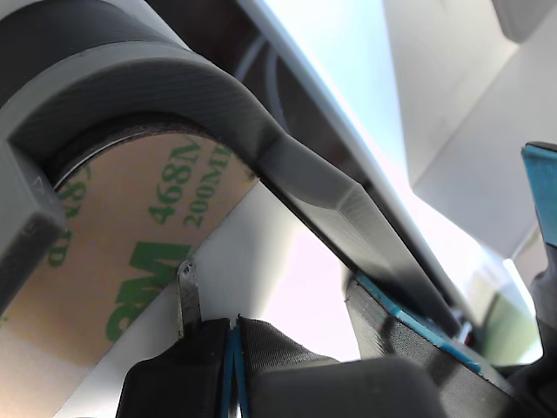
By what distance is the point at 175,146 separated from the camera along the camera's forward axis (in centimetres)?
9.4

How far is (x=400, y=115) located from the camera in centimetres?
29.0

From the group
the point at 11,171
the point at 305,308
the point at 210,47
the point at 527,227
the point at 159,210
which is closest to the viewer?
the point at 11,171

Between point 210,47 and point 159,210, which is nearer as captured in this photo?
point 159,210

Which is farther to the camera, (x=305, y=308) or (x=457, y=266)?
(x=457, y=266)

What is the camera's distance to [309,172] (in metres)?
0.111

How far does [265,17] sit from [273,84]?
0.100ft

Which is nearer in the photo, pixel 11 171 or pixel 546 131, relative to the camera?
pixel 11 171

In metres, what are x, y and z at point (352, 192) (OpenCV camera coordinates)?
(0.011, -0.005, 0.105)

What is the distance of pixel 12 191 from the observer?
7.3 centimetres

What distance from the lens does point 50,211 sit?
0.071 meters

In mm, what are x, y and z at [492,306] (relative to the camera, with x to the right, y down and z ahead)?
(177, 73, 491)

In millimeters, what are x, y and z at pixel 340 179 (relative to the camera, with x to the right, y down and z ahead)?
(9, -8, 106)

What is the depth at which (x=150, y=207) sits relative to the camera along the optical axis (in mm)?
98

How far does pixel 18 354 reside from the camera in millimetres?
95

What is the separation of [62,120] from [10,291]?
1.17 inches

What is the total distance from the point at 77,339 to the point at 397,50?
0.698 ft

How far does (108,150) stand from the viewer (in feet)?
0.285

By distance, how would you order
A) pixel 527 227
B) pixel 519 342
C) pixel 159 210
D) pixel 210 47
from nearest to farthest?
pixel 159 210 < pixel 210 47 < pixel 527 227 < pixel 519 342

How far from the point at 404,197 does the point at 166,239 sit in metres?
0.240

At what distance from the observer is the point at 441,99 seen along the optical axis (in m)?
0.304

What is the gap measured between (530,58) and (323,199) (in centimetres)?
27.1

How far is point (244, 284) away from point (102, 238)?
0.039 metres
